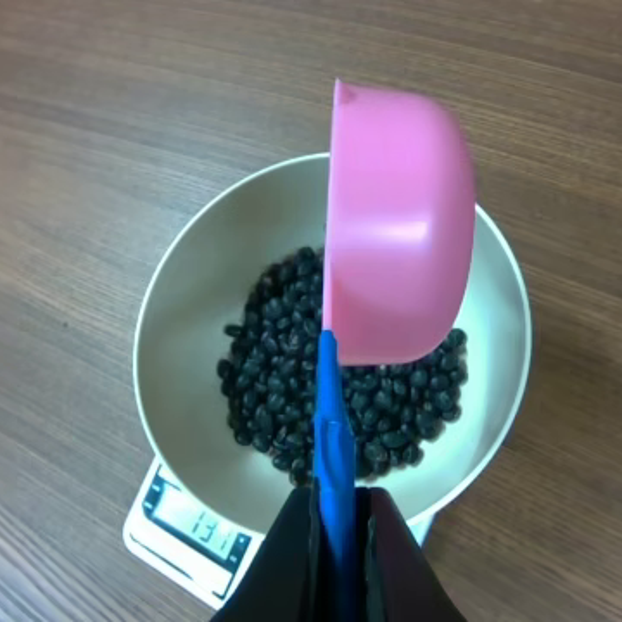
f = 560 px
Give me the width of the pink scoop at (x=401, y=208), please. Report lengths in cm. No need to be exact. 3 cm
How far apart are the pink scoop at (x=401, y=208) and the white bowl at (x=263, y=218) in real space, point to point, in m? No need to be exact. 0.17 m
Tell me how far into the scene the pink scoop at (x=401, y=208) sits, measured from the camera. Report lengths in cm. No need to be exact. 12 cm
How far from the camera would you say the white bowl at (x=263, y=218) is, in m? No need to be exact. 0.28 m
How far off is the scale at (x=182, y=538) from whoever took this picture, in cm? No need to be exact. 30 cm
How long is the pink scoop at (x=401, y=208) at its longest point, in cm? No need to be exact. 6 cm
